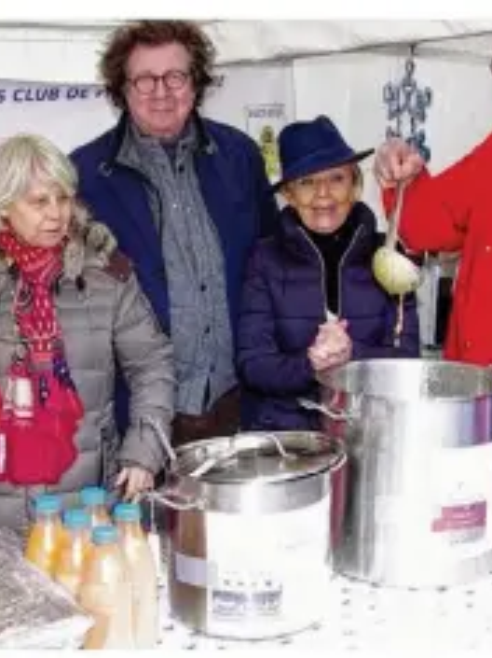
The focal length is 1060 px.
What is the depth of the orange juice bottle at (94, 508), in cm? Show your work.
Edges: (90, 486), (98, 525)
Actual span ≈ 4.9 cm
Apparent span = √((98 - 90)² + (525 - 486)²) = 40 px
Distance = focal length · actual span / apparent span = 1060 · 4.9 / 40 = 129.8 cm
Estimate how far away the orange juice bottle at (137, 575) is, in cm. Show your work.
Edges: (129, 502), (152, 648)
Actual span ≈ 18.1 cm
Apparent span = √((152 - 129)² + (648 - 502)²) = 148 px
Distance = focal length · actual span / apparent span = 1060 · 18.1 / 148 = 129.6 cm
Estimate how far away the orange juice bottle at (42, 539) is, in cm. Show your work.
Edges: (52, 494), (39, 569)
Actual span ≈ 9.5 cm
Apparent span = √((52 - 39)² + (569 - 494)²) = 76 px
Distance = focal length · actual span / apparent span = 1060 · 9.5 / 76 = 132.5 cm
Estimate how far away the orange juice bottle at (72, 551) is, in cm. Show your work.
Edges: (81, 507), (67, 590)
Actual span ≈ 10.1 cm
Apparent span = √((81 - 67)² + (590 - 507)²) = 84 px
Distance = focal length · actual span / apparent span = 1060 · 10.1 / 84 = 127.5 cm
